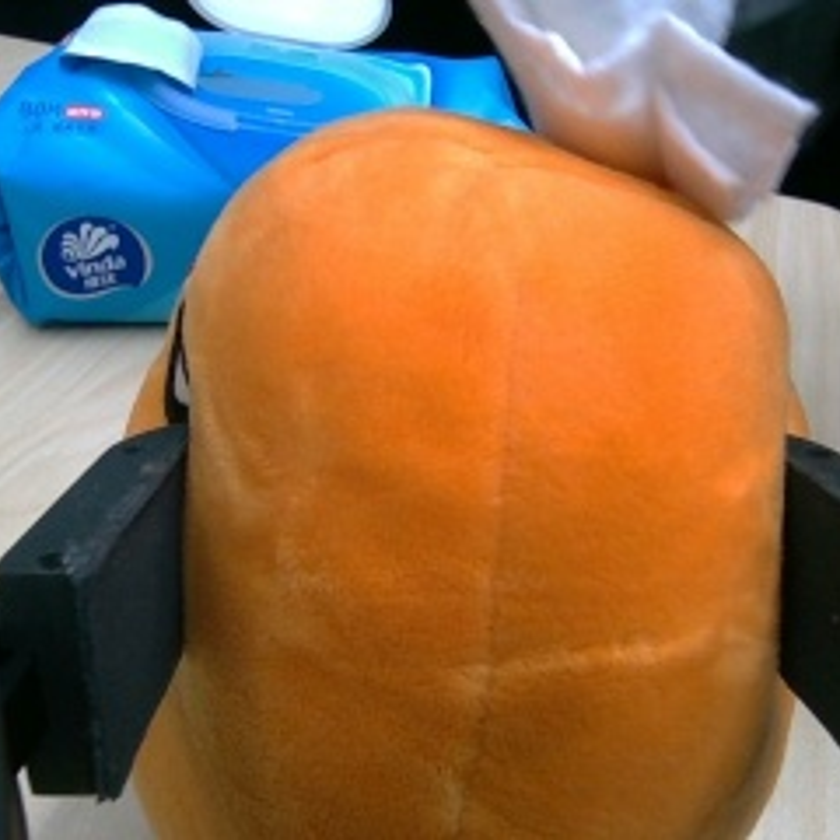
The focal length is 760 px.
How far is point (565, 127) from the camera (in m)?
0.077
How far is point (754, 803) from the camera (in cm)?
8.3
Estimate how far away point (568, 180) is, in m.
0.074
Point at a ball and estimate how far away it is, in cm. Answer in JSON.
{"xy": [488, 488], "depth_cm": 7.0}
